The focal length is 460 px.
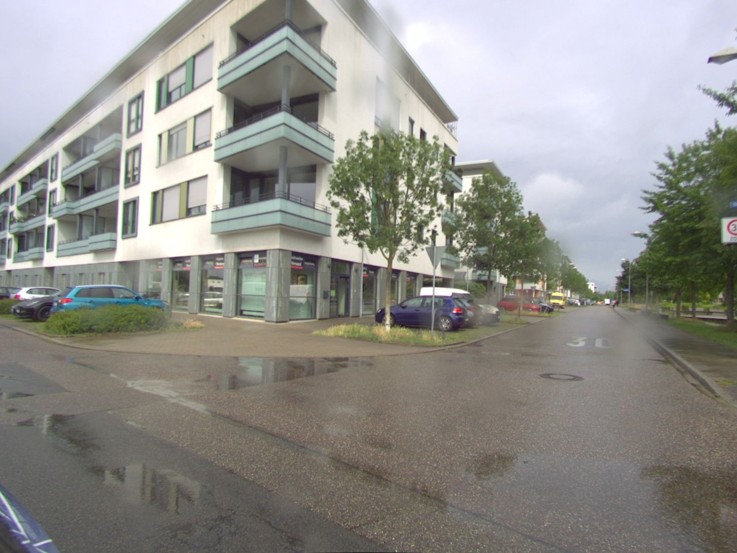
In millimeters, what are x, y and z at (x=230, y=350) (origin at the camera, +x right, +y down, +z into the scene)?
(-3717, 1935, 12368)

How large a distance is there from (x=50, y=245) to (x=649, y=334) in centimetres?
5205

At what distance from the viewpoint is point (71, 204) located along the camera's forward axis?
4164cm

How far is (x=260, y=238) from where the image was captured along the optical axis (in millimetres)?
20571

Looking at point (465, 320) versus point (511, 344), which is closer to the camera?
point (511, 344)

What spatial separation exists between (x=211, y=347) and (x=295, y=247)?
27.9 feet

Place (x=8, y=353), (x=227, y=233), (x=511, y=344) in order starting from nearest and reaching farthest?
(x=8, y=353), (x=511, y=344), (x=227, y=233)

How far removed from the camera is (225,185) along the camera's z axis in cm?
2325

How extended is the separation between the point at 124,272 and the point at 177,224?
9816mm

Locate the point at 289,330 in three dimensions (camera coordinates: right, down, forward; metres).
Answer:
(-3.03, 2.02, 17.63)

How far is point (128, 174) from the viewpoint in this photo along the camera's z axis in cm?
3265

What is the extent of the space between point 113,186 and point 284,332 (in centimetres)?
3030

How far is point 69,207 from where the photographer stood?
136ft

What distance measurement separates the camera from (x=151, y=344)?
517 inches

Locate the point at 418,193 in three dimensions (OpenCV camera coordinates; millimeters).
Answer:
(1544, -2489, 14266)

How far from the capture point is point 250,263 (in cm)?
2162

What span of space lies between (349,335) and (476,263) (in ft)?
48.8

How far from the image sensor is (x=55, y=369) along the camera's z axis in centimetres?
850

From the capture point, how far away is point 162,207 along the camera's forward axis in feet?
92.9

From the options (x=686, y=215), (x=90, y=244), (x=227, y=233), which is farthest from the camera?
(x=90, y=244)

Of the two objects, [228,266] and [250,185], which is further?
[250,185]

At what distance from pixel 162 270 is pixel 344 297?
11.1m

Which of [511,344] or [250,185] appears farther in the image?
[250,185]
